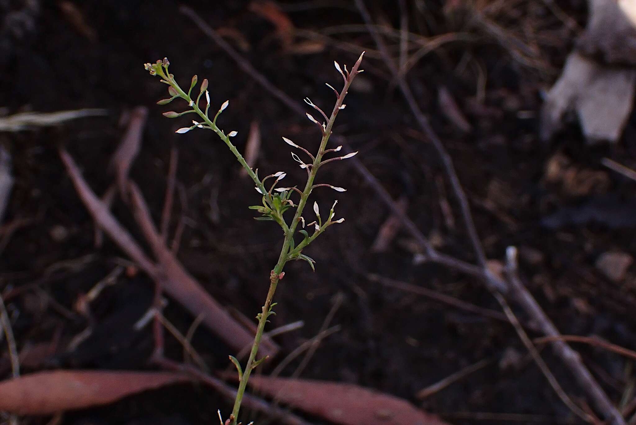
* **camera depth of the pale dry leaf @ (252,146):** 26.9 cm
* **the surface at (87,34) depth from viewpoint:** 28.1 cm
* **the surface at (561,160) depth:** 27.1 cm
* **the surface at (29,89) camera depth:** 26.7 cm
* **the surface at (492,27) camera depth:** 28.9 cm
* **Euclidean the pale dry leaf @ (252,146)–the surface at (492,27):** 9.0 cm
